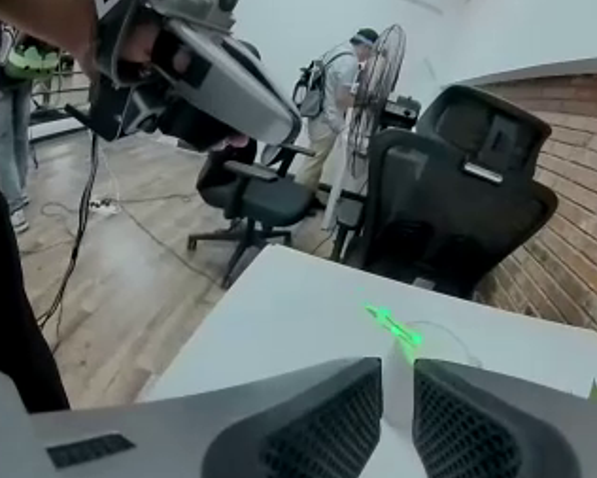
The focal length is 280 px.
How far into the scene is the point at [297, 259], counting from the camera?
about 54.4 cm
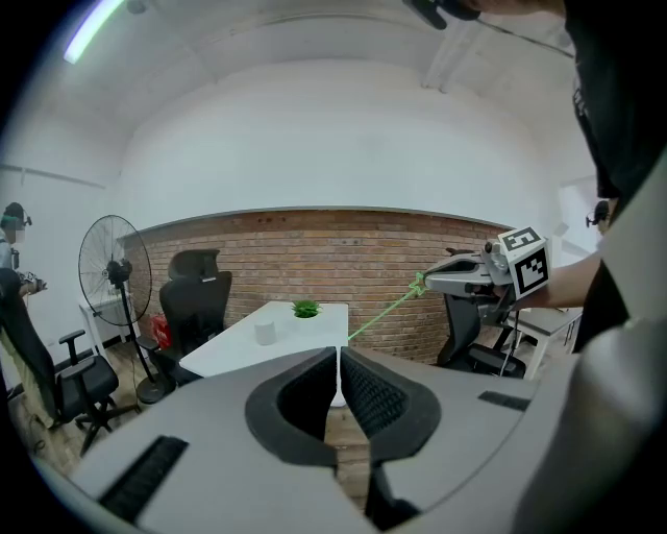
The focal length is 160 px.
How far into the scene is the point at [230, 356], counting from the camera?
about 48.9 cm
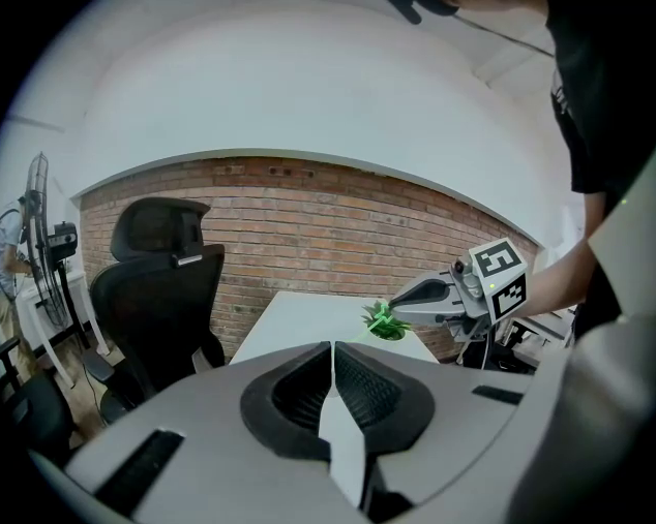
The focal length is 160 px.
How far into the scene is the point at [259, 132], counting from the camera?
about 55.4 cm
